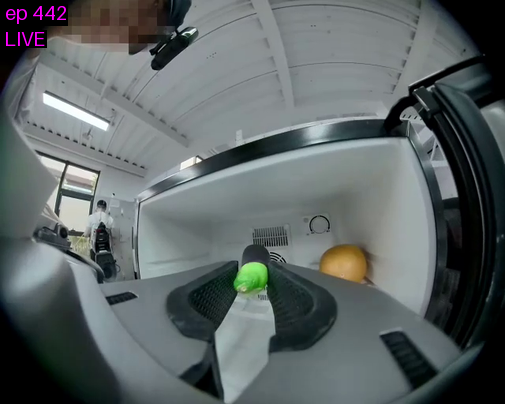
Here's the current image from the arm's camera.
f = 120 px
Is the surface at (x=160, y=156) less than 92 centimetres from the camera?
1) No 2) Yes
1
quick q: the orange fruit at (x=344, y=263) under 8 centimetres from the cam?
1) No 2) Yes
1
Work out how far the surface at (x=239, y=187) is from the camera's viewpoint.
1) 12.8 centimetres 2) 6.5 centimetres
1
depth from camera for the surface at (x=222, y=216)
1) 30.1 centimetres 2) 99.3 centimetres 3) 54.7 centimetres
1
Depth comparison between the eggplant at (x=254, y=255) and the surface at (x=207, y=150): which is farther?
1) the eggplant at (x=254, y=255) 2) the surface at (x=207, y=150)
2
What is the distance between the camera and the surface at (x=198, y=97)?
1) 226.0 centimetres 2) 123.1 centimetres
2
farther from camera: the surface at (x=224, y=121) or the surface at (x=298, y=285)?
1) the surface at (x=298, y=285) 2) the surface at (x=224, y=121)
2
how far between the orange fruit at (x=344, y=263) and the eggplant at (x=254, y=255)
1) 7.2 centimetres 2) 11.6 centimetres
2
